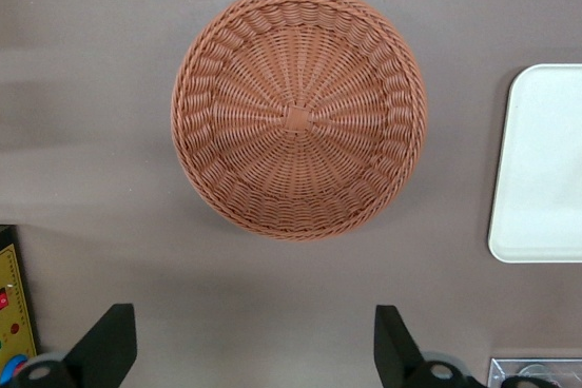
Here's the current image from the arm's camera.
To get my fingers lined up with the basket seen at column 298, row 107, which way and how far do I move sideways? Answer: right: 2.7 centimetres
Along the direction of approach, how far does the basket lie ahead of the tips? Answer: ~35.7 centimetres
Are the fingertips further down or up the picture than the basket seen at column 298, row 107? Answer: down
